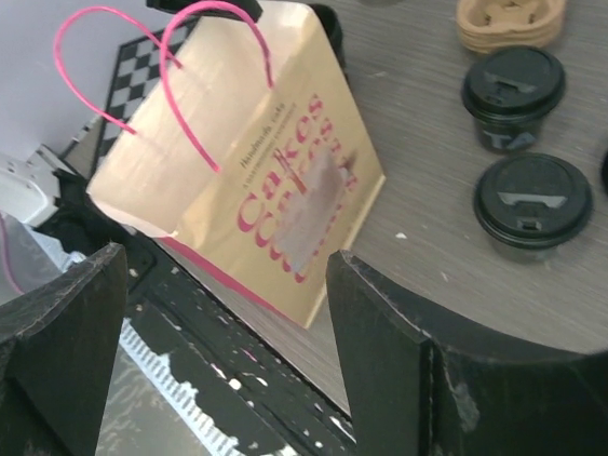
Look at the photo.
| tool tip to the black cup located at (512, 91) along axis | 28.4cm |
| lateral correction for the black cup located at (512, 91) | Right: 27.0cm |
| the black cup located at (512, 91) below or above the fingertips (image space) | Above |
